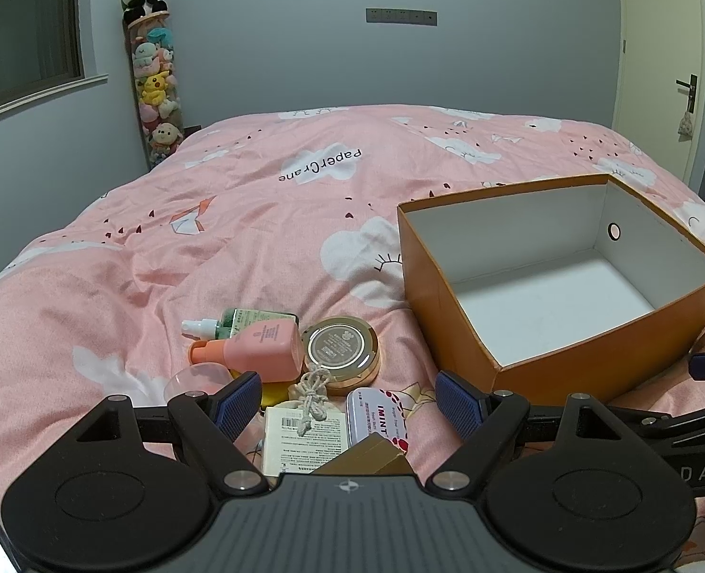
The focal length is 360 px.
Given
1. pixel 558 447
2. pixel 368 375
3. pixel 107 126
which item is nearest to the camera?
pixel 558 447

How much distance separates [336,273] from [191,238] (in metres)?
0.23

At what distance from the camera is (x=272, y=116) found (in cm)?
123.7

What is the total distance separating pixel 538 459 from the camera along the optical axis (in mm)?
61

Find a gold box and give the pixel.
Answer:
(365, 459)

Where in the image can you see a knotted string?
(312, 393)

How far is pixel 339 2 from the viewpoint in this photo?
1606 millimetres

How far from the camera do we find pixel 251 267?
0.41 m

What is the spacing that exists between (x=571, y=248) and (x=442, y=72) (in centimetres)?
197.6

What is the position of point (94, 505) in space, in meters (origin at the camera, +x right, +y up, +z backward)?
(-0.046, -0.039, -0.042)

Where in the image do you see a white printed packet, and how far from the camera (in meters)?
[298,439], 0.247 meters

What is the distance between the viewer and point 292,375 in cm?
28.3

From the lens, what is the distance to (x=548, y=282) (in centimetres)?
39.4

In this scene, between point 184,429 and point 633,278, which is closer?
point 184,429

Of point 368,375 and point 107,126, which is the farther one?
point 107,126

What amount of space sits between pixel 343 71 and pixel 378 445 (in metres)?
2.19

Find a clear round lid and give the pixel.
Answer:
[199, 379]

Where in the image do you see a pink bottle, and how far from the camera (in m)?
(256, 350), 0.273 m

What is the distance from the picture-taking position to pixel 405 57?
1.84m

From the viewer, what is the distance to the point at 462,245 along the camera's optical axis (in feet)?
1.28

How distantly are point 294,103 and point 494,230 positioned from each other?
1.99m

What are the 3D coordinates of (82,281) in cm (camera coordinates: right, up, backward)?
(-27.4, 0.7, -28.3)

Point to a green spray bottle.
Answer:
(239, 319)
